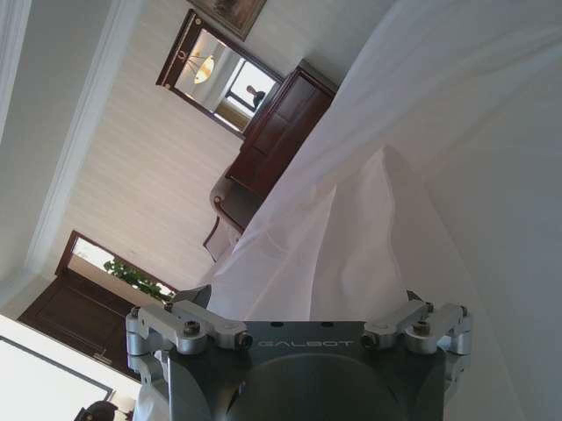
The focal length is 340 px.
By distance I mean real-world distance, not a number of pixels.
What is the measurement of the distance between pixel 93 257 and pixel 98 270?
15.46 inches

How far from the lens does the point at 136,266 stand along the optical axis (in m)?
4.504

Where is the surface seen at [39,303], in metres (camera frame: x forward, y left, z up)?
(4.326, 3.036, -1.174)

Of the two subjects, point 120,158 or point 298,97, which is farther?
point 120,158

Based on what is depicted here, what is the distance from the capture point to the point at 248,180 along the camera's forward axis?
3.164 metres

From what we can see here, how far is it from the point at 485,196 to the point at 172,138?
11.921 ft

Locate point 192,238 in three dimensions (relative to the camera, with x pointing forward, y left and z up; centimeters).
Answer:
(416.9, 103.0, -31.8)

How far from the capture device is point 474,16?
38.2 centimetres

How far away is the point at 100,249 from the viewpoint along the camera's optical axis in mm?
4492

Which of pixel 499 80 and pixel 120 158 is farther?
pixel 120 158

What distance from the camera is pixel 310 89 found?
270.0 centimetres

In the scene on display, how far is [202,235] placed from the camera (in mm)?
4130

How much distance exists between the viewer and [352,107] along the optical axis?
1.478ft

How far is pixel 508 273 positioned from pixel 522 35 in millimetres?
262

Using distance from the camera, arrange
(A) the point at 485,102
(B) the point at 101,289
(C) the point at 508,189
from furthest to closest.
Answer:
(B) the point at 101,289, (A) the point at 485,102, (C) the point at 508,189

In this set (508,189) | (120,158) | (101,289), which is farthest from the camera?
(101,289)

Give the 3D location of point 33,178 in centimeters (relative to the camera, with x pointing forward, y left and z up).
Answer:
(350.7, 251.3, 34.4)

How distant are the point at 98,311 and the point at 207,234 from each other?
1989mm

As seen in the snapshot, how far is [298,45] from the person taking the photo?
9.815ft

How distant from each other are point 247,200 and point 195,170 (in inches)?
29.34

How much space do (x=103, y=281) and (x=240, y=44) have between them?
385.8cm

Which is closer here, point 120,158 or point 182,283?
point 120,158

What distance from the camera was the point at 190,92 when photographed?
128.65 inches
